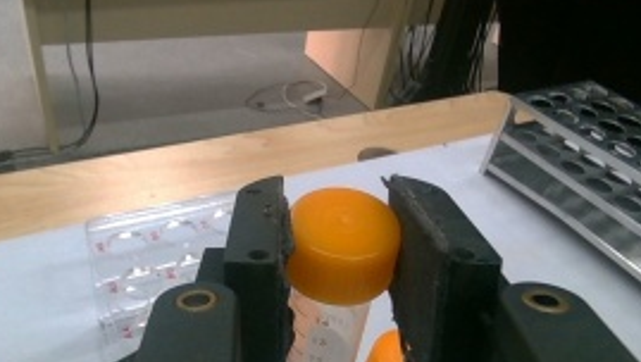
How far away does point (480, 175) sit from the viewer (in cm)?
45.2

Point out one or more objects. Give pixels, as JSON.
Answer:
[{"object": "clear graduated tube", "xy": [344, 248]}]

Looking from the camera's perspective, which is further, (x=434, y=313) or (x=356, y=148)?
(x=356, y=148)

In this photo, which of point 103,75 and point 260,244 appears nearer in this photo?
point 260,244

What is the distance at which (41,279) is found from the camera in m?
0.28

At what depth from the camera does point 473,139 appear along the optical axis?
1.652 ft

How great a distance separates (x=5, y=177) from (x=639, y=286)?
0.47 metres

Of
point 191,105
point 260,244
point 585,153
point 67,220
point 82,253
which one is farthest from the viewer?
point 191,105

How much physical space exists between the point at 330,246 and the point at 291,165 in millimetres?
361

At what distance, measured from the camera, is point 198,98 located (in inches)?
74.81

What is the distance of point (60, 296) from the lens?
0.903 ft

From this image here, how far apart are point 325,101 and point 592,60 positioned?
1030 mm

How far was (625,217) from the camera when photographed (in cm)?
35.8

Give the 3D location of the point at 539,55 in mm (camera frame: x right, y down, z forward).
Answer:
(549, -313, 1365)

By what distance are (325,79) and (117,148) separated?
38.61 inches

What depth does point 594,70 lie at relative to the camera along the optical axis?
1.20m

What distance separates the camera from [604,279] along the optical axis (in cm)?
36.6

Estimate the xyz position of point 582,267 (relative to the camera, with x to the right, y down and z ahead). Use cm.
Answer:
(18.4, 6.2, 37.4)
